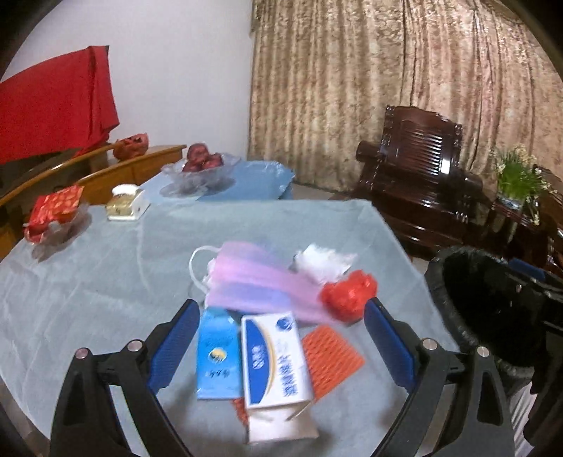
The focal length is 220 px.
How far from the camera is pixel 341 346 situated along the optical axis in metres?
0.20

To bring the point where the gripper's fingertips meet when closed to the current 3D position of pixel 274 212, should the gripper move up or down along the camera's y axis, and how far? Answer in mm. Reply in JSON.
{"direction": "up", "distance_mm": 94}

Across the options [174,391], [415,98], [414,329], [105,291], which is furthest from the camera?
[415,98]

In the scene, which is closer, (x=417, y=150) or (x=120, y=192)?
(x=120, y=192)

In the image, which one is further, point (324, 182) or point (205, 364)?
point (324, 182)

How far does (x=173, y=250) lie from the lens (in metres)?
0.37

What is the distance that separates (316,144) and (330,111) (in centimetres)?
38.6

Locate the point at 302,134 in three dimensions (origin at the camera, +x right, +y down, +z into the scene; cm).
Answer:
(22.2, -110.0, 205.9)

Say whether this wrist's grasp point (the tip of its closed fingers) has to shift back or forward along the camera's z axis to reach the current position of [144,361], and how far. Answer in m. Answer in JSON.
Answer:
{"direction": "back", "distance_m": 0.074}

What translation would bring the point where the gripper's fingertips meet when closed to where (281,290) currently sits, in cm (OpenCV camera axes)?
(0.0, 2.4, 11.3)

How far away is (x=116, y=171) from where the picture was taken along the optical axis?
0.91 meters

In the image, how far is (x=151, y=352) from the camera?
61mm

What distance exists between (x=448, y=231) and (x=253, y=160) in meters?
2.20

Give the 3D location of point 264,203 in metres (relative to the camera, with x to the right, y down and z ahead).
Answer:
(-0.039, -0.085, 0.497)

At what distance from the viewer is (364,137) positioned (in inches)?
69.57

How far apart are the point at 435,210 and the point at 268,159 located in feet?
6.19

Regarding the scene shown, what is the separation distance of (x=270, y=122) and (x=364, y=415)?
2.52 meters

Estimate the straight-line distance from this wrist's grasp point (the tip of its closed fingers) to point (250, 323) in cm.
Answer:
9.2

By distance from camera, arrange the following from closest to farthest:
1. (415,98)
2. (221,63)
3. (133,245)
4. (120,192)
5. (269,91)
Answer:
(133,245)
(120,192)
(415,98)
(221,63)
(269,91)

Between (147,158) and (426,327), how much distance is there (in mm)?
1468

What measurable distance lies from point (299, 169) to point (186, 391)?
7.570 ft

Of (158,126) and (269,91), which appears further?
(269,91)

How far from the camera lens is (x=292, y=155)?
2.23 metres

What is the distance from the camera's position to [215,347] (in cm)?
19.7

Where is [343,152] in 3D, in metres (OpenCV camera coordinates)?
(0.615, -0.858, 1.956)

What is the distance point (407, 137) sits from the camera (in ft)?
4.59

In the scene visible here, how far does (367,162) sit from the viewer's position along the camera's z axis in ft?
3.92
